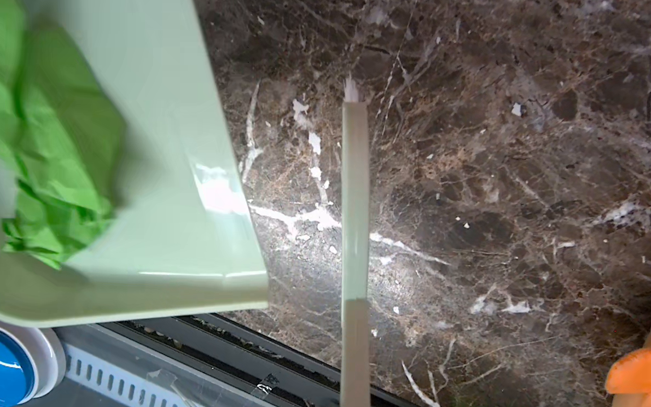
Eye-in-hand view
> Which is closest to the camera between the point at x=600, y=28 and the point at x=164, y=303? Tell me briefly.
It looks like the point at x=164, y=303 is nearer.
> How much distance separates the camera from the point at x=614, y=166? I need it in millimeters. Tell me briefly.
The camera is 233 mm from the point at x=614, y=166.
> Is the point at x=611, y=209 at a shallower depth than the point at x=250, y=382? Answer yes or no.
Yes.
> What's the distance from my viewpoint to the point at x=283, y=187? I need it in millimeters. Tell me briefly.
The depth is 284 mm.
> what is distance of the point at x=234, y=337 to the camera
I need it in millimeters. Tell me briefly.
I'd say 327 mm.
> Could you work out the distance between the point at x=283, y=187 and the point at x=164, y=303? I need it in millimeters. Tell me briefly.
It's about 150 mm.
> I'm wondering how far the point at x=234, y=337 is from the point at x=614, y=166. I need it in millimeters. Tell me briefly.
They're about 317 mm apart.
